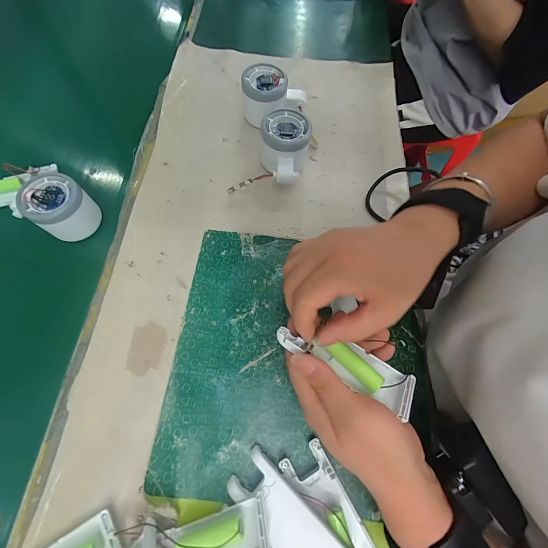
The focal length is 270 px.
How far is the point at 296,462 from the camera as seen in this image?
232 millimetres

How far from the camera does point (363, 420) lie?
6.30 inches

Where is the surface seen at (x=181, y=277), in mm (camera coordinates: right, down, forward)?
(-100, 4, 287)

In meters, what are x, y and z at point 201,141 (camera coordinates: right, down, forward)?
(-0.100, -0.182, 0.366)

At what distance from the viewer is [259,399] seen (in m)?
0.249

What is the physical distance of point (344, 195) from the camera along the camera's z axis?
0.338 meters

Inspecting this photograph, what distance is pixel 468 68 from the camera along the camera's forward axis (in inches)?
25.09

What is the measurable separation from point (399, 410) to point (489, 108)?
0.801 meters

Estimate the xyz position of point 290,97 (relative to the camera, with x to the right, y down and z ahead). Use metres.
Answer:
(0.022, -0.234, 0.355)

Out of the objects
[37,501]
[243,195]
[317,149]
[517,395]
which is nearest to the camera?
[517,395]

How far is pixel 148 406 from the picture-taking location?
24.1 cm

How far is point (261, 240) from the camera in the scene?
296 mm

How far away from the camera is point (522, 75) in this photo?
0.521 m

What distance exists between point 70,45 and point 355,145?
0.904m

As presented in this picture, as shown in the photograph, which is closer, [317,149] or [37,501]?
[37,501]

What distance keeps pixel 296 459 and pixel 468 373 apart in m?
0.155

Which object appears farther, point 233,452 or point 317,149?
point 317,149

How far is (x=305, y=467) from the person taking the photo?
23.0 centimetres

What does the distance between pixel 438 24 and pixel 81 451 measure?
1.072 meters

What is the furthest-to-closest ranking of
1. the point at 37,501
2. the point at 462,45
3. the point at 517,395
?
the point at 462,45 → the point at 37,501 → the point at 517,395

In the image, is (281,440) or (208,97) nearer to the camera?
(281,440)

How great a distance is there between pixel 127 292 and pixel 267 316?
14.9 cm

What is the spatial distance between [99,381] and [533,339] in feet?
1.091
